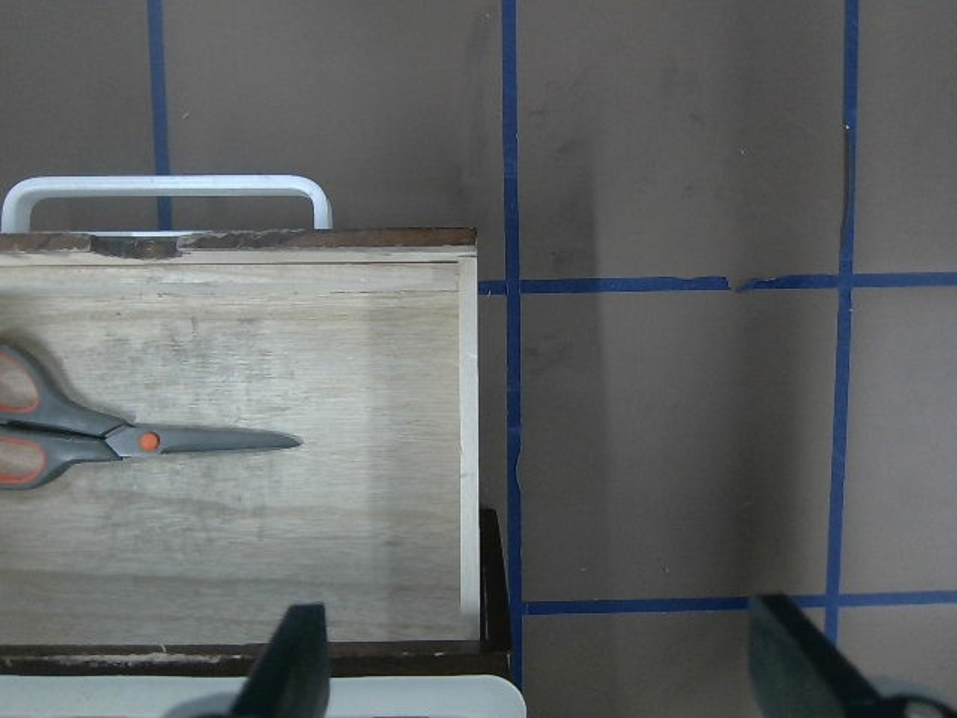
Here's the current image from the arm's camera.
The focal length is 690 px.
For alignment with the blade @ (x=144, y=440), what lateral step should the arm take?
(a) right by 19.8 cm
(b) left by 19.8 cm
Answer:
b
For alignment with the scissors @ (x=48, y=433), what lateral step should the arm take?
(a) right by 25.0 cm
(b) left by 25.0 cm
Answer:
b
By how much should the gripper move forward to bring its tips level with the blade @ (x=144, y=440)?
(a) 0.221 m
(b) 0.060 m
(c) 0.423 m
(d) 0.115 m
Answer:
a
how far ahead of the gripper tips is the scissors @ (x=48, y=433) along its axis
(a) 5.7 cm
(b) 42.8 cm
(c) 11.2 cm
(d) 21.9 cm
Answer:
d
